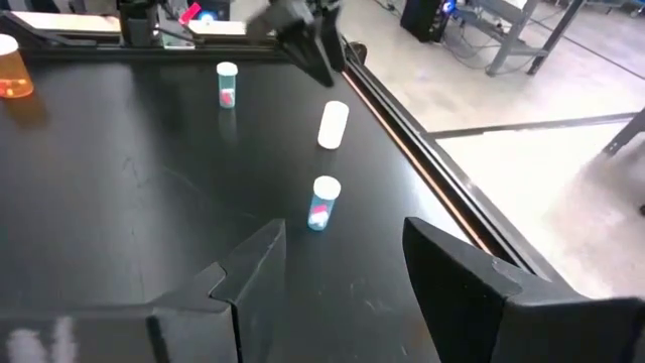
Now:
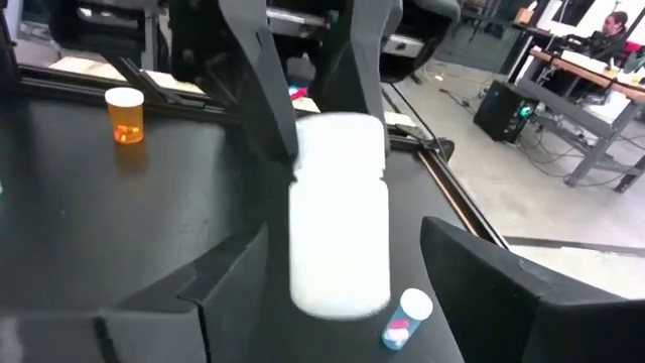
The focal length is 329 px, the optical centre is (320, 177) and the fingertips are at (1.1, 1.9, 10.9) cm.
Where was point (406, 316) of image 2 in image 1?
[320, 199]
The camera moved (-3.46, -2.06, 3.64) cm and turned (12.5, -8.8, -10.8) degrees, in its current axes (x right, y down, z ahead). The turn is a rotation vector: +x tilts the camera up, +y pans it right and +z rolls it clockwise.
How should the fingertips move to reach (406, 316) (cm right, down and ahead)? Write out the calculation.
Same point in image 1: (320, 199)
Lens distortion: small
Without the rotation = (320, 199) rotated by (-12.5, 8.8, 10.8) degrees = (360, 278)
Parallax in x = 360 - 406 = -46 px
Pixels from centre = 360 - 320 = 40 px
Depth = (focal length · move right - pixels from centre · move ahead) / parallax = (329 · (-3.46) - 40 · 3.64) / (-46) = (-1138.34 - 145.6) / (-46) = -1283.94 / (-46) = 27.9 cm
Right of the camera = (x - centre x) · depth / focal length = (406 - 320) · 27.9 / 329 = 7.3 cm
Down from the camera = (y - centre y) · depth / focal length = (316 - 177) · 27.9 / 329 = 11.8 cm
Offset = (right, down, depth) - fingertips = (7.3, 11.8, 27.9) - (1.1, 1.9, 10.9) = (6.2, 9.9, 17.0) cm
Would the fingertips close on that exact spot? no
